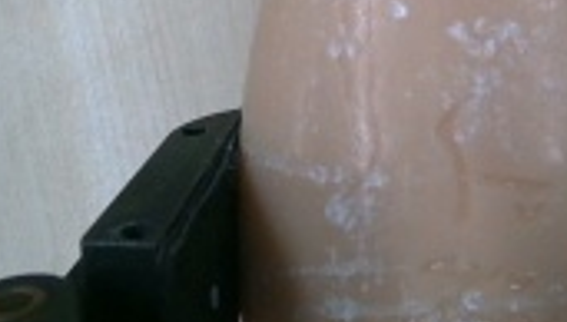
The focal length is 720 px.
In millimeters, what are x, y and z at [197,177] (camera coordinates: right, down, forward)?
(-9, 2, 77)

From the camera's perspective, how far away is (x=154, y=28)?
0.529 feet

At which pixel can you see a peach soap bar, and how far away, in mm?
(475, 190), 66 mm

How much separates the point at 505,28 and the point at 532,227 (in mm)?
19

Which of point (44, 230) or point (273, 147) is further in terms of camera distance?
point (44, 230)

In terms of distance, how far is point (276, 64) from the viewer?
2.98 inches

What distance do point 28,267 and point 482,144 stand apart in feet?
0.416

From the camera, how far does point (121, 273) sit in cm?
6.7

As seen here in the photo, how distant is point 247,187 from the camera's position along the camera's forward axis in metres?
0.080

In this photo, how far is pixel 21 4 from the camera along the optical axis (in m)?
0.165

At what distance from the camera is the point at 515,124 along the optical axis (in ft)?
0.213

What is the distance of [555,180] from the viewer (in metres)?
0.065

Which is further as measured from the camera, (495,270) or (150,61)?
(150,61)

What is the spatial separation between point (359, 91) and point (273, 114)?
0.035 ft

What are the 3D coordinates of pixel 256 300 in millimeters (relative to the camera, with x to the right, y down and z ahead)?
(-2, 15, 81)

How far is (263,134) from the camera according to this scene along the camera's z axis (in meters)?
0.077
